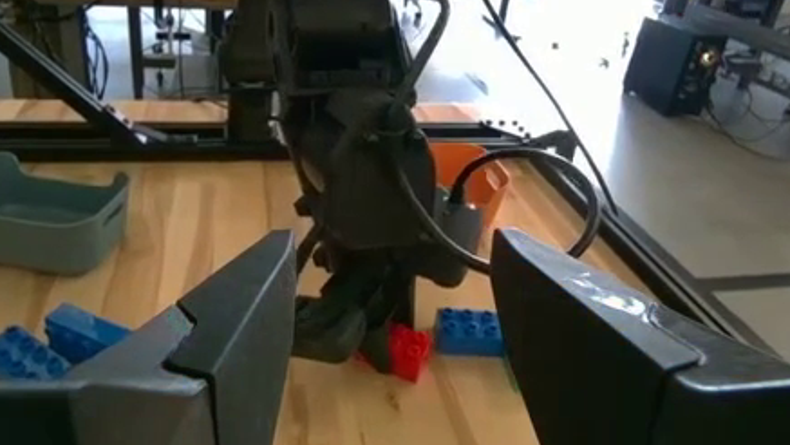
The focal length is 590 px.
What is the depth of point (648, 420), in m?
0.062
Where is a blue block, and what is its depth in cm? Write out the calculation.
Location: (467, 326)
Edges: (470, 310), (470, 355)
Size in pixels = 355 − 310 = 45 px
Physical size ≈ 3.4 cm
Depth = focal length × physical size / size in pixels = 590 × 3.4 / 45 = 44.6 cm
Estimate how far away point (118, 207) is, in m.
0.518
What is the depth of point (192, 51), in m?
3.110
